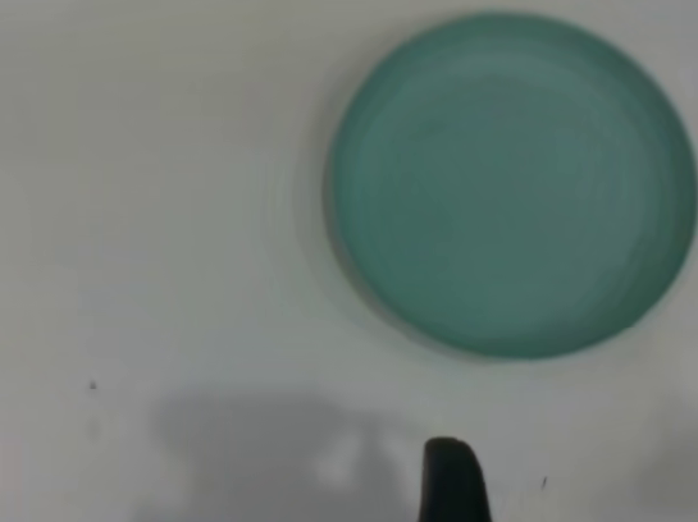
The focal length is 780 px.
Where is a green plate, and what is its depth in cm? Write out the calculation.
Pixel: (516, 188)
Edge pixels: (350, 105), (679, 269)
Apparent span = √((679 − 350)² + (269 − 105)²) = 368 px
Physical span ≈ 20.0 cm
Distance from the camera = focal length × physical span / apparent span = 780 × 20.0 / 368 = 42.4 cm
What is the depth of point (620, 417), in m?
0.43
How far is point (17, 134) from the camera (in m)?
0.44
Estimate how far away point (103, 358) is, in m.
0.42
